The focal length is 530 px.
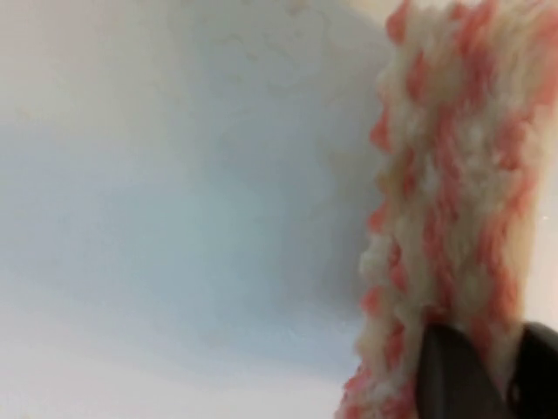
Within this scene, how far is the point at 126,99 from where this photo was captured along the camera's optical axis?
0.513 ft

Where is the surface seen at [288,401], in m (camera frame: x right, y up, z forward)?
(0.005, -0.060, 0.172)

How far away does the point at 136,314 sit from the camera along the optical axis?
0.163 m

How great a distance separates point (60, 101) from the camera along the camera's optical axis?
0.154m

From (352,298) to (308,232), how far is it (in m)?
0.026

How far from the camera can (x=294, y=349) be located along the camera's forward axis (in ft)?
0.559

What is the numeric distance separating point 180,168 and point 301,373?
7.6cm

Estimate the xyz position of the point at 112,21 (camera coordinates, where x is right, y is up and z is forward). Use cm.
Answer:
(-4.6, 5.6, 15.3)

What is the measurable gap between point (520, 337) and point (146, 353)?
108 millimetres

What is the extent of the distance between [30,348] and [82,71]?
0.084 meters

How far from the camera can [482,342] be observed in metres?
0.112

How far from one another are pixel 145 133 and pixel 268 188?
1.60 inches

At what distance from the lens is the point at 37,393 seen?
162 millimetres

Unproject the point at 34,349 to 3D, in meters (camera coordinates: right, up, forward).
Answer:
(-0.072, -0.040, 0.160)

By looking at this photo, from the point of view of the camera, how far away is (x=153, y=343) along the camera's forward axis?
0.542 ft

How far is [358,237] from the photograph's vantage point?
16.5 cm

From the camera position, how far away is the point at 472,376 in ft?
0.293
